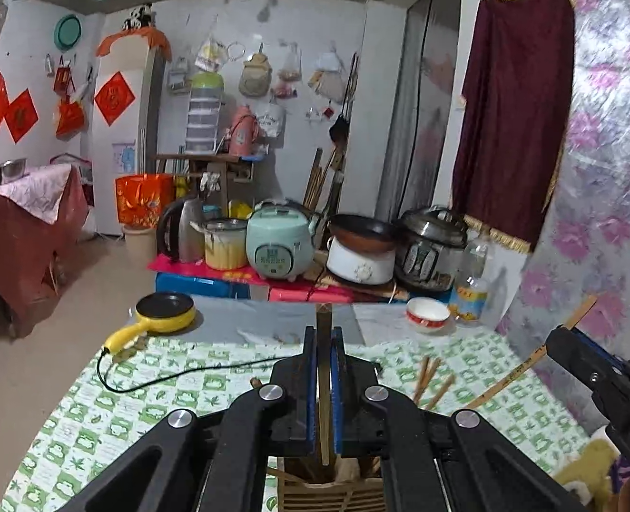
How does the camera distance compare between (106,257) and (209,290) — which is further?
(106,257)

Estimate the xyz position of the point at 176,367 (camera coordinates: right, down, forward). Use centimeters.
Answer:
(-26.3, 20.9, 48.2)

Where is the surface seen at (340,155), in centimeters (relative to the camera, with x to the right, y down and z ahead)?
(20.1, -79.5, 221.5)

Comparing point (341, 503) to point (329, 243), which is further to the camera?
point (329, 243)

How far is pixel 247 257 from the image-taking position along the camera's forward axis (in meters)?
0.912

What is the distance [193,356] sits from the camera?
0.528 m

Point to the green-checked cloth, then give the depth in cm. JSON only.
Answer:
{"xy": [98, 418], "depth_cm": 31.2}

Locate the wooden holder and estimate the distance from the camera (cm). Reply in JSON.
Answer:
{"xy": [331, 497], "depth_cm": 21.4}

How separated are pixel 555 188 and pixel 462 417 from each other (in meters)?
0.759

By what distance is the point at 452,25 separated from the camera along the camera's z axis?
1.641 metres

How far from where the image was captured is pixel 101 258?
1806 millimetres

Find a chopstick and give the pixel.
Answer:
(323, 395)

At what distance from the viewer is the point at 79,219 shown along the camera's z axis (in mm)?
1387

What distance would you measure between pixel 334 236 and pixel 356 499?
29.28 inches

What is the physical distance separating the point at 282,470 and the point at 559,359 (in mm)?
224

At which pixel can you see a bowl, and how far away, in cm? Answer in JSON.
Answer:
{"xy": [427, 314], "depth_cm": 70.6}

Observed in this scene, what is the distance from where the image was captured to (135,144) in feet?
5.982

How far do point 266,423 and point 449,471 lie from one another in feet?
0.166

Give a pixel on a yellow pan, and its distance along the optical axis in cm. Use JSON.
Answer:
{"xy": [165, 311], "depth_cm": 61.0}

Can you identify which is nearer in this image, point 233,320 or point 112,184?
point 233,320

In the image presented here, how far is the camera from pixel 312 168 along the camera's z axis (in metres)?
2.343

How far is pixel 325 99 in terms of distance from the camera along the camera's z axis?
2.104 meters

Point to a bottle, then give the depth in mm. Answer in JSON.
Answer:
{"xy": [473, 281], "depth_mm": 727}
